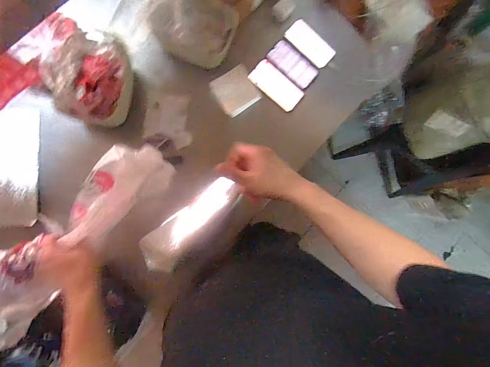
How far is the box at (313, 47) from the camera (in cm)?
75.7
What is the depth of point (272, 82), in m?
0.745
